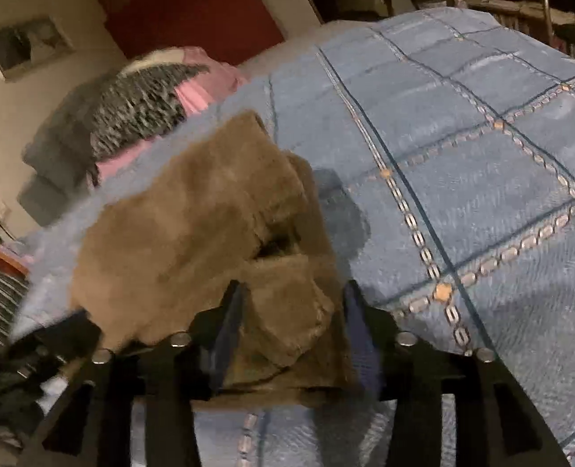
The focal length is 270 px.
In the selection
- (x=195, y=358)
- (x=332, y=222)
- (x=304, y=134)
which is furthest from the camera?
(x=304, y=134)

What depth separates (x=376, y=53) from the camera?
0.408 metres

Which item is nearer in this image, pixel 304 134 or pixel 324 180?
pixel 324 180

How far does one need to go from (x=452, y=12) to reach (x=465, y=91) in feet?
1.275

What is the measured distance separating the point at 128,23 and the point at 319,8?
9.207ft

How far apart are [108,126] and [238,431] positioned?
127.7 centimetres

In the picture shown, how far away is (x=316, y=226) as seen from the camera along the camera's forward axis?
0.166m

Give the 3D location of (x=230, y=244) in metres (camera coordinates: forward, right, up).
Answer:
(0.169, -0.036, -0.007)

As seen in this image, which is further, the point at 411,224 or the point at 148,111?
the point at 148,111

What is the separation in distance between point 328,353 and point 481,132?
23.0 centimetres

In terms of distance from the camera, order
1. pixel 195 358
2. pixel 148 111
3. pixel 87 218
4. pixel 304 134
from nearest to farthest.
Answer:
pixel 195 358
pixel 304 134
pixel 87 218
pixel 148 111

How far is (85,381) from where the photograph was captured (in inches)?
2.07

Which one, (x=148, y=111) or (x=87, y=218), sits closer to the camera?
(x=87, y=218)

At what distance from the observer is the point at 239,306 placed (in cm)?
11.4

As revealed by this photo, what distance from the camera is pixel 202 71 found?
116.1 centimetres

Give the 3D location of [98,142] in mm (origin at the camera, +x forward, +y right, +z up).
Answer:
(979, -863, 399)

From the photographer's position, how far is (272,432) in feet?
0.423

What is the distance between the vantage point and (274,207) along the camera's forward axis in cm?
16.7

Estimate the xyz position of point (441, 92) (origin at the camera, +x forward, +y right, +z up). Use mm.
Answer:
(260, 186, 167)

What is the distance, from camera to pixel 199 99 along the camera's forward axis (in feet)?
3.127

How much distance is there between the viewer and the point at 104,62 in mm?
2156

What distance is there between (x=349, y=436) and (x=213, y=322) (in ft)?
0.302

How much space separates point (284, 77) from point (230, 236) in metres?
0.476
